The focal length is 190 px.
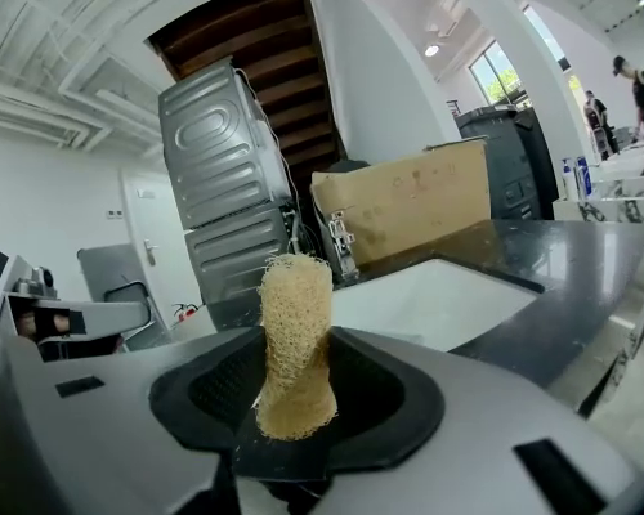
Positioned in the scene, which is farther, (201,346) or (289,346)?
(289,346)

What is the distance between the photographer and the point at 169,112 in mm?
660

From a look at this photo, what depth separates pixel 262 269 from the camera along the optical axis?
84.0 cm

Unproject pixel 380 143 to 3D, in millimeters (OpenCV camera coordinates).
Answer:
(464, -846, 1308)

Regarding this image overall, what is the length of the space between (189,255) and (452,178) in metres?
1.110

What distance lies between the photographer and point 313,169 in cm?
234.4

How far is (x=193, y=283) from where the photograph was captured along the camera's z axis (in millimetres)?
2638

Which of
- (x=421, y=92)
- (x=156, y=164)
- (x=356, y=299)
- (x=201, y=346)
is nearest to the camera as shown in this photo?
(x=201, y=346)

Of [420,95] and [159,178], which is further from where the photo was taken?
[159,178]

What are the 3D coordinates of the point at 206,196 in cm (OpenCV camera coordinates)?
(-52.4, -27.3, 76.3)

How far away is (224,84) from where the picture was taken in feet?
2.149

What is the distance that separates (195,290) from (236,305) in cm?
271.9

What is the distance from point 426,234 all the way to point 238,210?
0.736 m

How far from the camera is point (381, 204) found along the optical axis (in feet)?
1.773

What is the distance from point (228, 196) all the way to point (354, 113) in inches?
57.46

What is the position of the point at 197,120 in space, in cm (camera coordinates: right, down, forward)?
(-59.3, -65.8, 68.4)

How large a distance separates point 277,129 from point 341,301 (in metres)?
1.997

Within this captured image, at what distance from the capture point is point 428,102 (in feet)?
2.218

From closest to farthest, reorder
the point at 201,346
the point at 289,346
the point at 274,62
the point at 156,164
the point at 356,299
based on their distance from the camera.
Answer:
the point at 201,346 → the point at 289,346 → the point at 356,299 → the point at 274,62 → the point at 156,164

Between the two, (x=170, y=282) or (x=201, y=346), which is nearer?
(x=201, y=346)

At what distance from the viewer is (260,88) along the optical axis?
136.2cm

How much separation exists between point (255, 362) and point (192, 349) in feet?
0.127

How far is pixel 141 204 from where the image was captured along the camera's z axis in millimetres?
1830
